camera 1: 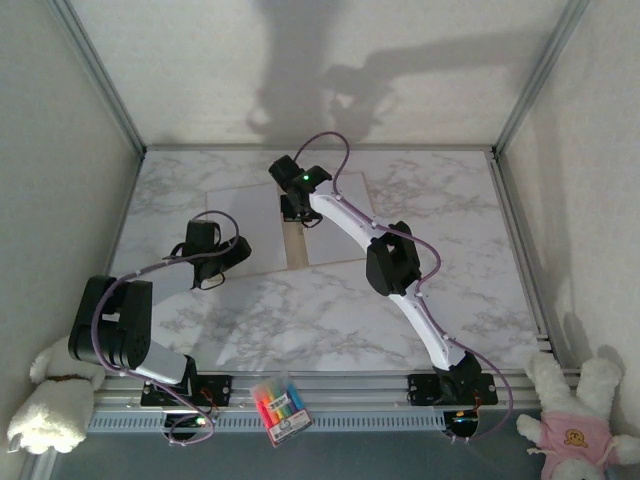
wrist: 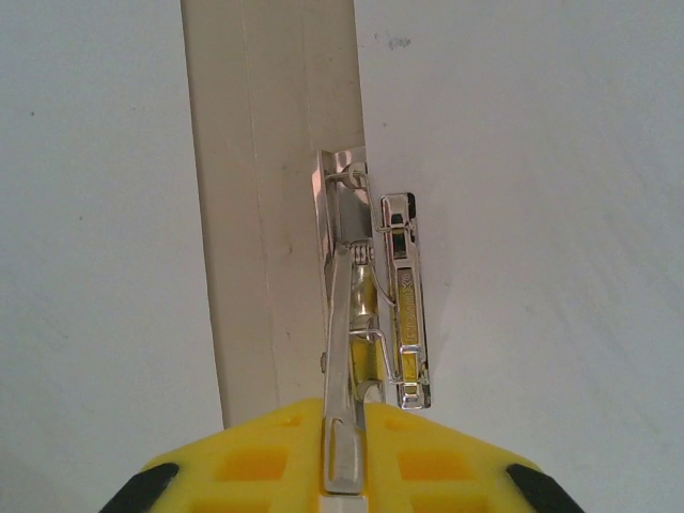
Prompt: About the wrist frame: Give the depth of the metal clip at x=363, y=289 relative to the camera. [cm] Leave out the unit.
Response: 13.1

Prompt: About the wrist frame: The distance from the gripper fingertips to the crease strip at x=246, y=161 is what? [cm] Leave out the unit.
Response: 8.9

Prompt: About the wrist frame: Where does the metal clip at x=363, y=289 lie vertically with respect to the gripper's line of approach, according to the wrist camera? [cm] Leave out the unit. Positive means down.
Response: -0.9

